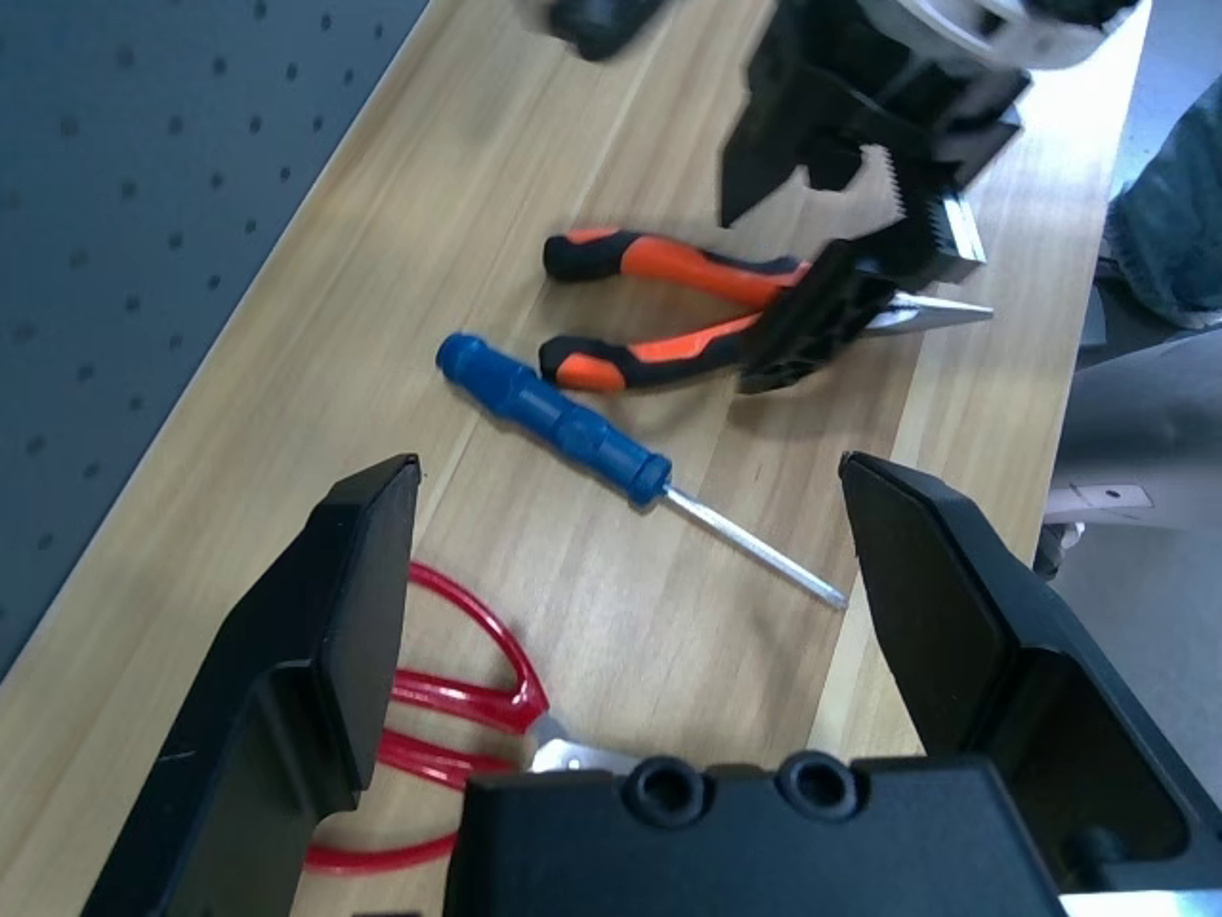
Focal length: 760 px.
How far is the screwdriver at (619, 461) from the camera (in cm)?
25.5
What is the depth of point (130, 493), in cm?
25.8
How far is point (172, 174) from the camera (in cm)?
22.7
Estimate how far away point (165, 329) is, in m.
0.248
